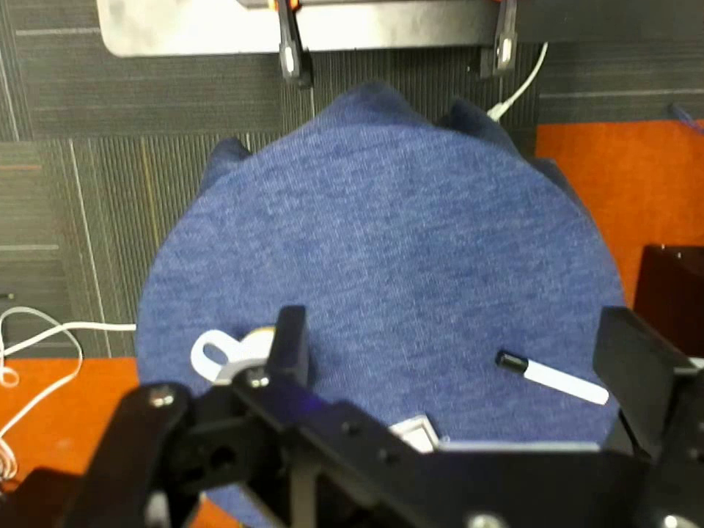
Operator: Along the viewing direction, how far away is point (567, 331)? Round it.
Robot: 0.7 m
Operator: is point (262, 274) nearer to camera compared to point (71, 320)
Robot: yes
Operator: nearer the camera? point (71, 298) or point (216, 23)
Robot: point (216, 23)
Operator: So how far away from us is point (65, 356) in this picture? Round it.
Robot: 1.4 m
